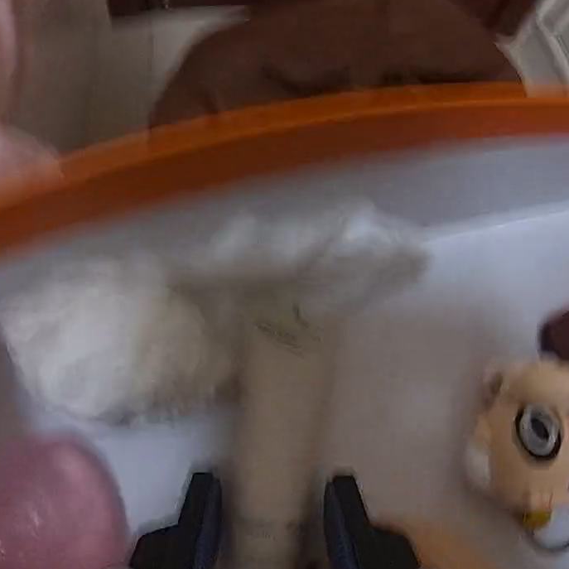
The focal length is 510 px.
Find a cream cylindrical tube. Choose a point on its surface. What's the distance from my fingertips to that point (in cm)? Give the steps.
Where the fingertips would meet: pixel (266, 493), depth ~ 13.1 cm
Cream cylindrical tube: pixel (286, 354), depth ~ 11.8 cm
Forward = object depth - fingertip depth = 11.8 - 13.1 = -1.3 cm
Right of the fingertips ~ 0.5 cm
Down from the fingertips ~ -3.6 cm
Distance = sqrt(forward**2 + right**2 + down**2) = sqrt((-1.3)**2 + 0.5**2 + (-3.6)**2) = 3.9 cm
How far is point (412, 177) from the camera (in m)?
0.11
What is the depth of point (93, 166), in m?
0.08
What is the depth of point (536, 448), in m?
0.10
